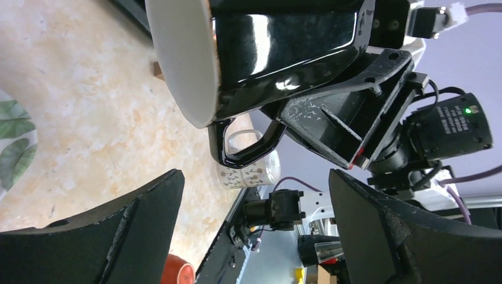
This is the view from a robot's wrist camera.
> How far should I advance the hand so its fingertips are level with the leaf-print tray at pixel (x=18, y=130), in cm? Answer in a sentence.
Looking down the gripper's axis, the fingertips are behind the leaf-print tray at pixel (x=18, y=130) by 7.4 centimeters.
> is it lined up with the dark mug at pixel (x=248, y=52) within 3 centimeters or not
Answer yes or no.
no
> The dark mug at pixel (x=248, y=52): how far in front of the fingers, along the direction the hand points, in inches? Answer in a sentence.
For the fingertips to be even with the dark mug at pixel (x=248, y=52), the arm must advance 0.3 inches.
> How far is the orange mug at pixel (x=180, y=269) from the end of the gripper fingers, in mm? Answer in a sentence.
The straight-line distance between the gripper tips and the orange mug at pixel (x=180, y=269) is 250 millimeters.
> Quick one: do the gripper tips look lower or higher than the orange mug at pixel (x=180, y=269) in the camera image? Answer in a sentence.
The gripper tips are higher in the camera image.
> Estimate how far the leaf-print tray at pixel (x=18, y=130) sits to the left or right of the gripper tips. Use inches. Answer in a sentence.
To line the gripper up with the leaf-print tray at pixel (x=18, y=130), it needs to move 8.5 inches to the left.
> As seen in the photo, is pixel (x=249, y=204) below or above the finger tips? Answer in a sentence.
Pixel (x=249, y=204) appears below the finger tips in the photo.
